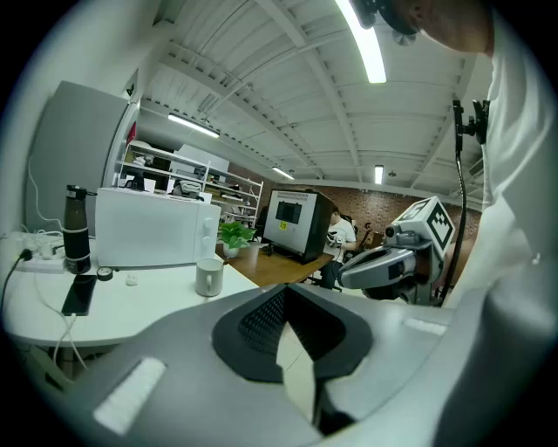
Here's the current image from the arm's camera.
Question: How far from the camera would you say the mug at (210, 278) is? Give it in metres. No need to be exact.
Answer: 0.3m

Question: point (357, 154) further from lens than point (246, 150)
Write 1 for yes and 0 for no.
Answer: 0

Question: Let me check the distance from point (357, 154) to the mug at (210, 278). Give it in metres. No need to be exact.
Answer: 3.8m

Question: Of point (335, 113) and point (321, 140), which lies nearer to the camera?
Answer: point (335, 113)

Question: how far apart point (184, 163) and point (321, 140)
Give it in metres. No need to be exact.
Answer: 3.5m

